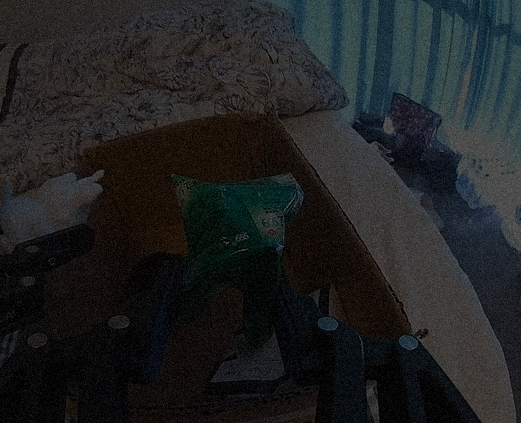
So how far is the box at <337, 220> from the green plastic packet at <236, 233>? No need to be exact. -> 11 centimeters
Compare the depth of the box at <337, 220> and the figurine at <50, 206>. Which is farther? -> the box
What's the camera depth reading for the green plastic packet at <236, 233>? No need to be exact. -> 9 centimeters
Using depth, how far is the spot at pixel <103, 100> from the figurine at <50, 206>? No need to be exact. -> 57 centimeters
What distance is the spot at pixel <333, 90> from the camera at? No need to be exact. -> 56 centimeters
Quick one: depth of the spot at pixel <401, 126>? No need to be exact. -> 153 centimeters
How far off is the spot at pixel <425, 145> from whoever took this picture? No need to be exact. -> 140 centimeters
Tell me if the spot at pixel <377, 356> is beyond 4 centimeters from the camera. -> yes
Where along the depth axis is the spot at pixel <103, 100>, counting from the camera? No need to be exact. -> 56 centimeters
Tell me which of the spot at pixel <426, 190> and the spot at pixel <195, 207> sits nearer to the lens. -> the spot at pixel <195, 207>
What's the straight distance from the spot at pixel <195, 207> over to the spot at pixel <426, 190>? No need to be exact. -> 150 centimeters
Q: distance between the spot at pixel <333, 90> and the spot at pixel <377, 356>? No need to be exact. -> 59 centimeters
